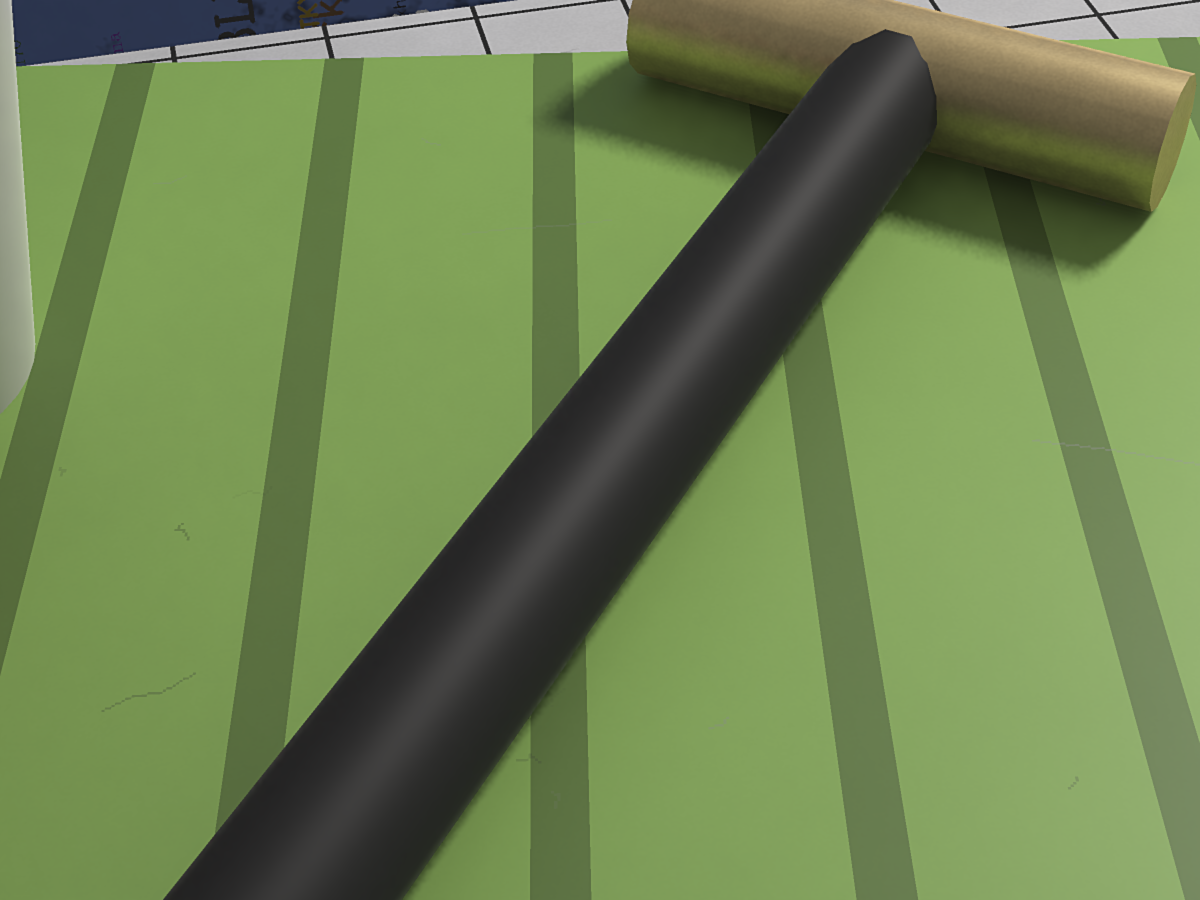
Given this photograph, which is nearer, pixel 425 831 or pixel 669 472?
pixel 425 831

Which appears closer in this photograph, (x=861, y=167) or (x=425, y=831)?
(x=425, y=831)

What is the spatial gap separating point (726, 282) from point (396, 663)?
97 millimetres

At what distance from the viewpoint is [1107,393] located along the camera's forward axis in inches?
14.03

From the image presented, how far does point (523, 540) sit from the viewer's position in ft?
0.97

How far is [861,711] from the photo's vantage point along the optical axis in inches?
12.00

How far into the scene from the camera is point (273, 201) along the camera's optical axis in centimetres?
40.2

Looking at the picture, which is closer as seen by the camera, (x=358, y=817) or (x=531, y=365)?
(x=358, y=817)

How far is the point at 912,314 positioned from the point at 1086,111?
5.2 cm

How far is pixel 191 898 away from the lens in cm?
25.3

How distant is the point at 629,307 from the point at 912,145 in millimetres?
63

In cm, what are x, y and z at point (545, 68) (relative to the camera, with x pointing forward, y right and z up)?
(43.5, -1.2, 8.1)

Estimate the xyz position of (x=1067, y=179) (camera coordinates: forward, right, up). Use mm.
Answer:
(390, 89, 52)

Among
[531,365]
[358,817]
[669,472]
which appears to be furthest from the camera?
[531,365]

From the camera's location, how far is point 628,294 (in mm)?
379

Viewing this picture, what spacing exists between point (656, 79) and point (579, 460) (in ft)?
0.48

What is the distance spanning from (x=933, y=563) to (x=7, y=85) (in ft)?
0.55

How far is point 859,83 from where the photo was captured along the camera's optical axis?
383mm

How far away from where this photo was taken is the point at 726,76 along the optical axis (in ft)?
1.35

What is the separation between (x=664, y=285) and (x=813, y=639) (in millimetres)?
67

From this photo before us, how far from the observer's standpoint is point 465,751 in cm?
27.7

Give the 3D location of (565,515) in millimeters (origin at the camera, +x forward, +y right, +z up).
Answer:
(301, -5, -10)

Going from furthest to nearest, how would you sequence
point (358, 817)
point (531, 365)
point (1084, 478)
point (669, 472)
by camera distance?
point (531, 365) > point (1084, 478) > point (669, 472) > point (358, 817)
